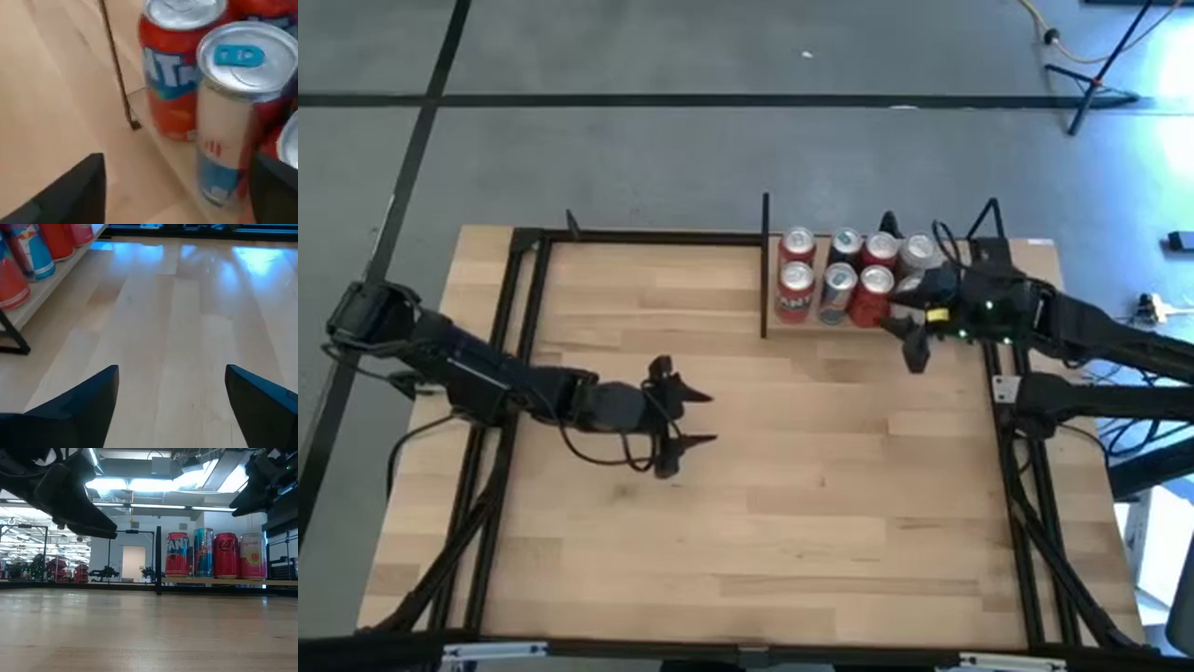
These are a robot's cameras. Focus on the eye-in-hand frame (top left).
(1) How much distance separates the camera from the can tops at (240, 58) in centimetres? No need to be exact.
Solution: Measured from the camera, the can tops at (240, 58) is 18 centimetres away.
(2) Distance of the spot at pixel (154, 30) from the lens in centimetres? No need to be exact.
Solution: Looking through the camera, the spot at pixel (154, 30) is about 22 centimetres away.
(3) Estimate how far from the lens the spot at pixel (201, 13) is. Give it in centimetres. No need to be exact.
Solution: In this image, the depth of the spot at pixel (201, 13) is roughly 22 centimetres.
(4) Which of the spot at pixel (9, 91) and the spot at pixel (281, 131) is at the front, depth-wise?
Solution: Weighing the spot at pixel (9, 91) against the spot at pixel (281, 131) for camera distance, the nearer is the spot at pixel (281, 131).
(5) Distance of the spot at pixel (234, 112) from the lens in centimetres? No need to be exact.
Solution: In camera coordinates, the spot at pixel (234, 112) has a depth of 18 centimetres.
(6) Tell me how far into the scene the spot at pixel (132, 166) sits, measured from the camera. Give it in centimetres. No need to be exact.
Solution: Measured from the camera, the spot at pixel (132, 166) is 34 centimetres away.
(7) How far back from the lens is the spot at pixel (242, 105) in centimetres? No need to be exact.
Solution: The camera sees the spot at pixel (242, 105) at a depth of 17 centimetres.
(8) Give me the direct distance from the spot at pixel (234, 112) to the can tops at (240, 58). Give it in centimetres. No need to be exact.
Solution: From the spot at pixel (234, 112) to the can tops at (240, 58) it is 3 centimetres.
